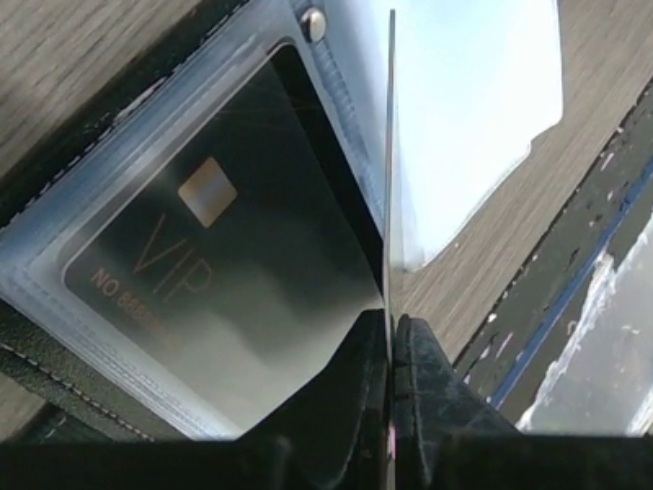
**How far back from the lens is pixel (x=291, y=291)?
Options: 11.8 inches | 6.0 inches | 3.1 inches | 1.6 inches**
6.0 inches

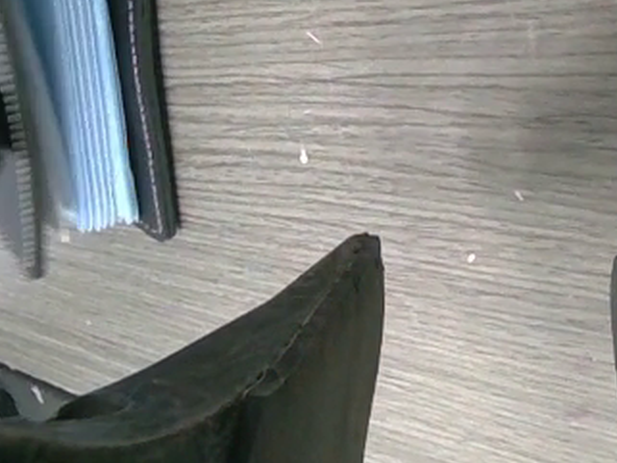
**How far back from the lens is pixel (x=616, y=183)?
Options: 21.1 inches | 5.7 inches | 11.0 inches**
5.7 inches

